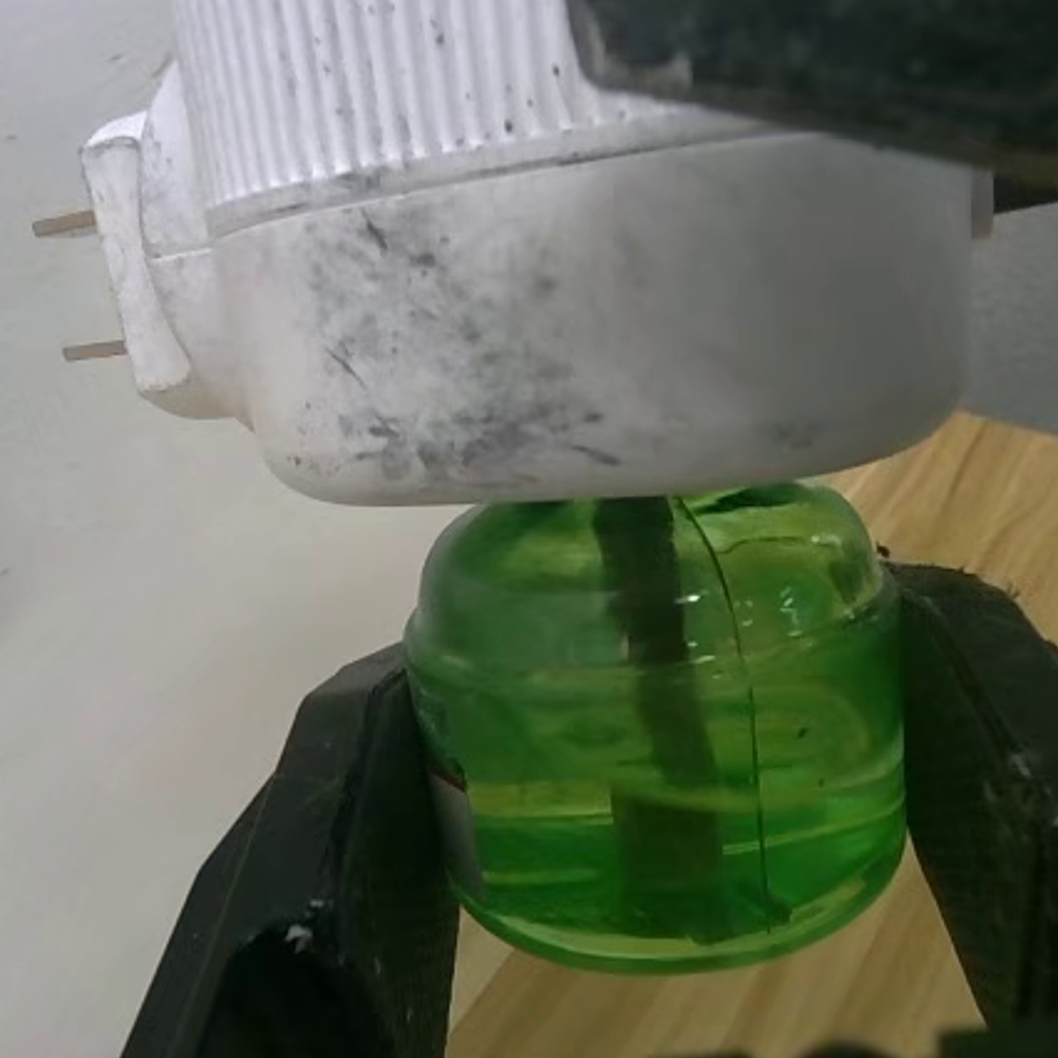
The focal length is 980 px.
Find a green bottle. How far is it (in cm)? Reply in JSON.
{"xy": [654, 681], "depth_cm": 7.4}
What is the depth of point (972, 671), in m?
0.072
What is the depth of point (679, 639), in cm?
7.4
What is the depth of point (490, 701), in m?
0.076
